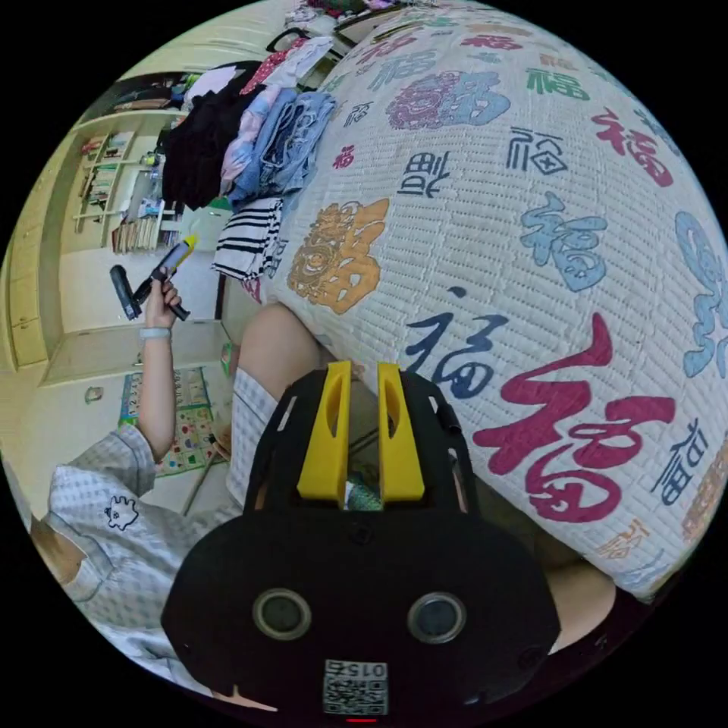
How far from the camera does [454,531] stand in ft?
0.143

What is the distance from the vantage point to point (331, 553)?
0.040 m

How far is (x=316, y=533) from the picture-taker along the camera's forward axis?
0.145ft

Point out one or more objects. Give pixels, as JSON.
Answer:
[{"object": "bed", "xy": [485, 250]}]

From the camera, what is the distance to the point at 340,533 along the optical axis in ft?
0.146

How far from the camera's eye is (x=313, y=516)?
0.158 feet
